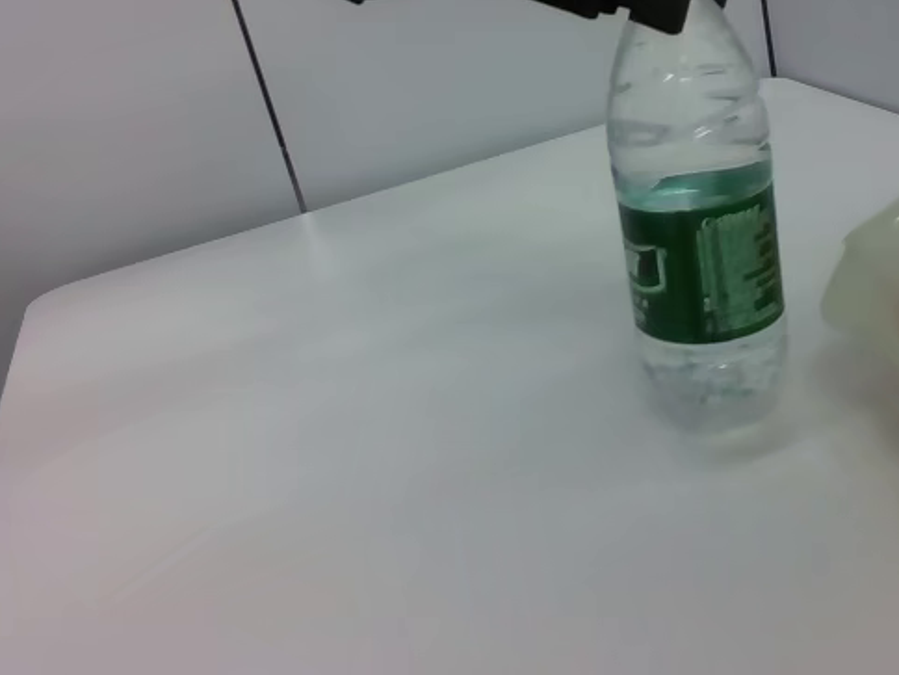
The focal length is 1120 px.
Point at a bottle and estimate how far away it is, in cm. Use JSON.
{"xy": [688, 114], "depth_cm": 40.2}
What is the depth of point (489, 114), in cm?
86.4
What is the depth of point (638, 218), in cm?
42.2
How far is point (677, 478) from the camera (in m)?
0.435
